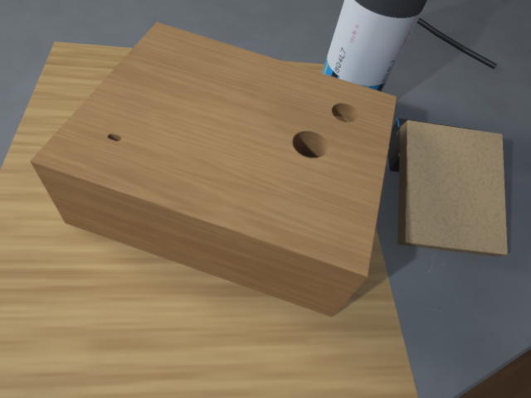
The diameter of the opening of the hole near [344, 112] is 1.9 cm.
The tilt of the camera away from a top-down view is 35 degrees.
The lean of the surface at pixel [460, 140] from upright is 69 degrees.
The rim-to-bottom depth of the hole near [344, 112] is 1.2 cm.
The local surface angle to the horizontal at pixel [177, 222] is 90 degrees.
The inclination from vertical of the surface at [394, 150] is 0 degrees.
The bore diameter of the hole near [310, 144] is 2.4 cm.
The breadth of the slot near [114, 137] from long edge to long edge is 0.4 cm.
